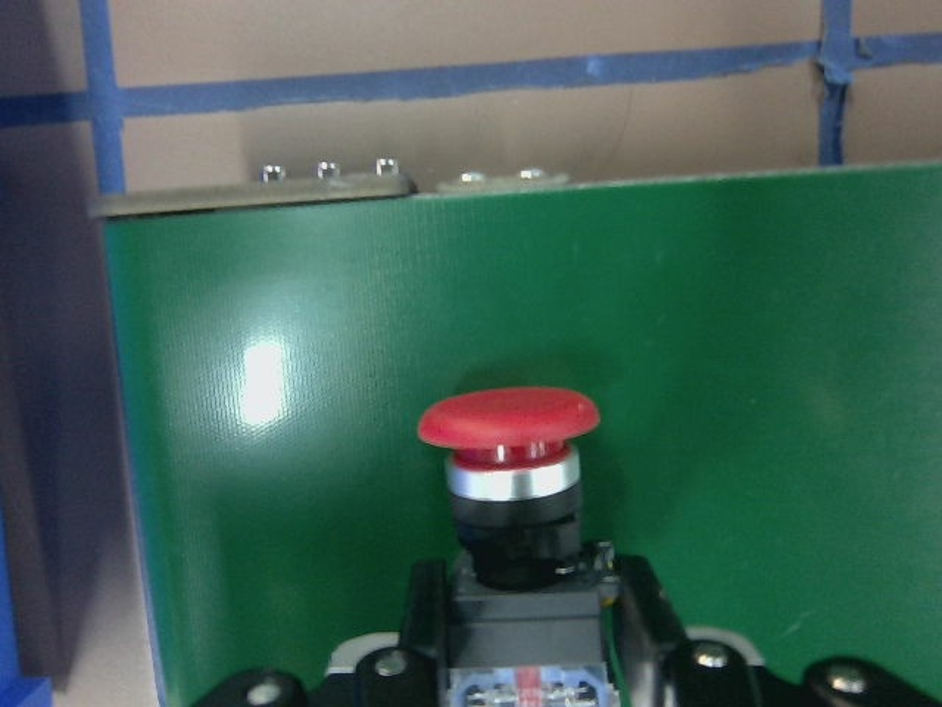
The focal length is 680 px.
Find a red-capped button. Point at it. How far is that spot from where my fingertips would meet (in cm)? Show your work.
Where the fingertips would meet: at (527, 601), depth ≈ 16.0 cm
Red-capped button: at (495, 419), depth ≈ 14.5 cm
Ahead = object depth - fingertip depth = 14.5 - 16.0 = -1.5 cm
Right of the fingertips ≈ -0.8 cm
Down from the fingertips ≈ -4.4 cm
Straight-line distance = √(ahead² + right² + down²) = √((-1.5)² + (-0.8)² + (-4.4)²) = 4.7 cm
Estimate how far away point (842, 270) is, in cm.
16.7
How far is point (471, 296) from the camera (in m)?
0.167
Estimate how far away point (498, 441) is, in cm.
14.3
